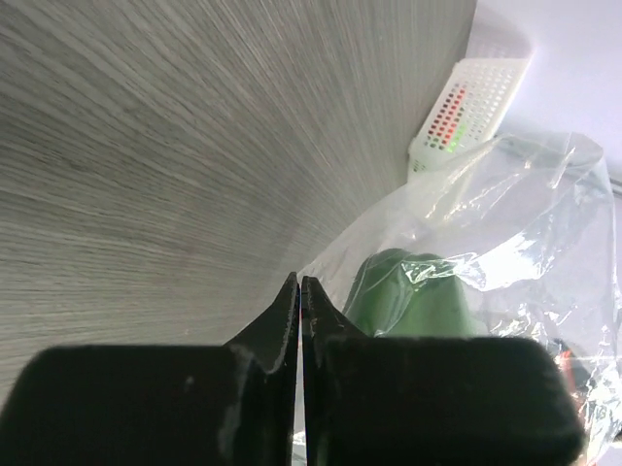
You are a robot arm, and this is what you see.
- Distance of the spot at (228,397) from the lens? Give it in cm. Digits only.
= 3.1
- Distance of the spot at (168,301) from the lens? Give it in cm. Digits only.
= 21.1
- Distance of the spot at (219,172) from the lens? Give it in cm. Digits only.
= 19.8
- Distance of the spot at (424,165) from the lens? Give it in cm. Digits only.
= 60.7
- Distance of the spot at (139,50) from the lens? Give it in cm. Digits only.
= 12.7
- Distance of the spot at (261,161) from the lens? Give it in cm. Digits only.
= 23.0
